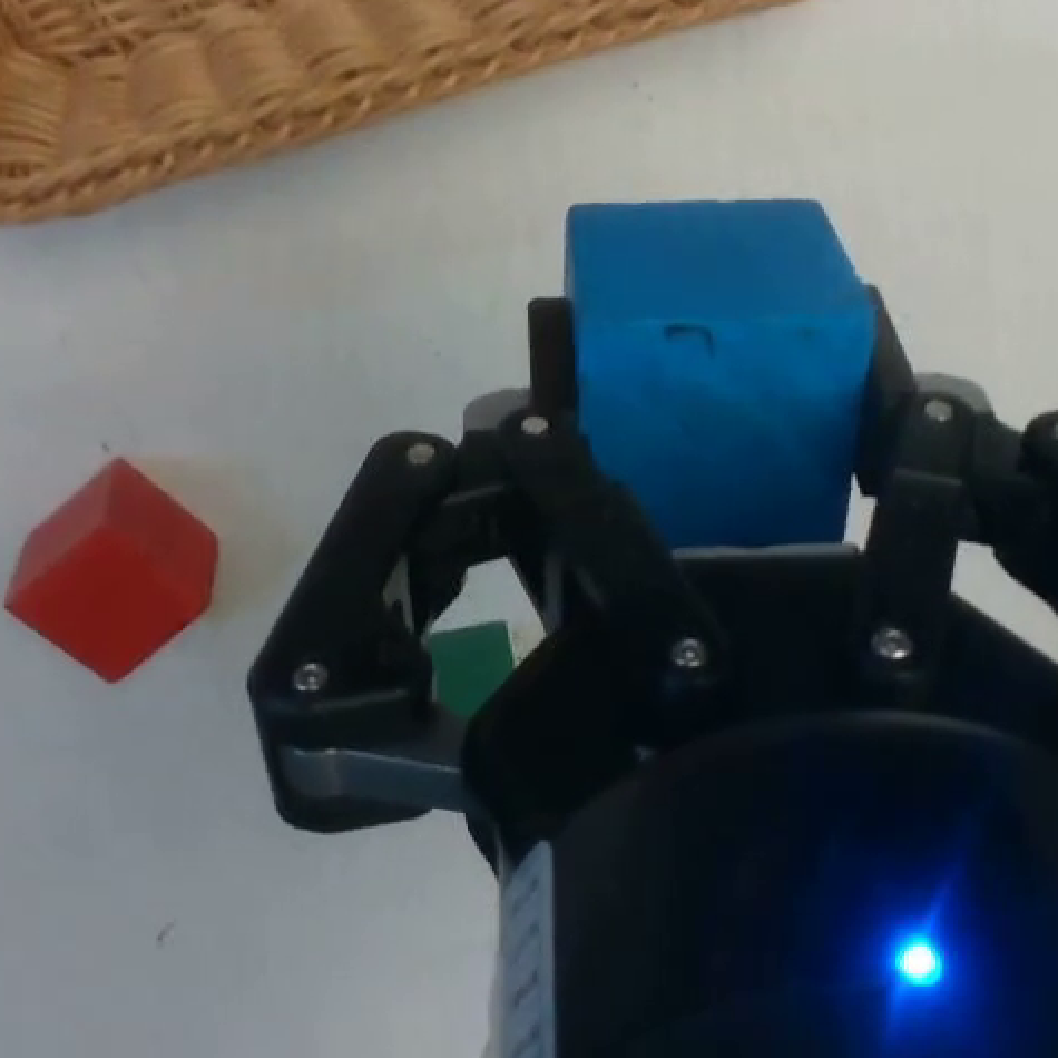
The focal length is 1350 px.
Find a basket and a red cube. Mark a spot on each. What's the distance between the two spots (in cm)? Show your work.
Basket: pixel (27, 105), depth ~ 39.4 cm
Red cube: pixel (116, 573), depth ~ 46.2 cm
Difference across the image ~ 13.6 cm
Depth difference = 46.2 - 39.4 = 6.8 cm
Distance = sqrt(difference across the image**2 + depth difference**2) = sqrt(13.6**2 + 6.8**2) = 15.2 cm
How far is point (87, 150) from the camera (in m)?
0.380
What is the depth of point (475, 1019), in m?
0.676
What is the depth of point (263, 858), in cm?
60.4
